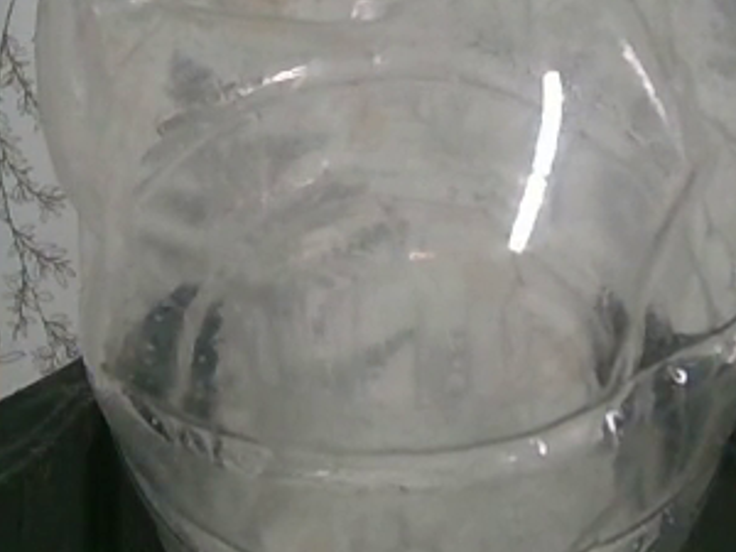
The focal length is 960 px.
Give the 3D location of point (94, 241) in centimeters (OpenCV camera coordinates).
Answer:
(-8.4, -1.1, 30.0)

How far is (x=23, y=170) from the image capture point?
29.9cm

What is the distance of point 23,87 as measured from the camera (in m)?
0.30

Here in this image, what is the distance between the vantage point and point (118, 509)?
106mm

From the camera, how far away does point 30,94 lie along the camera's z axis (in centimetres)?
29.6

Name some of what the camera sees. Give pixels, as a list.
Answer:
- clear bottle (410, 214)

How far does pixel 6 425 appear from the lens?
9.6 centimetres

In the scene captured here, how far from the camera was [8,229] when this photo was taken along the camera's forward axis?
0.988 feet

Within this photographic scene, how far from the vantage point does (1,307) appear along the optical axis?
0.996 ft

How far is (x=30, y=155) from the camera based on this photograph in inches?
11.74
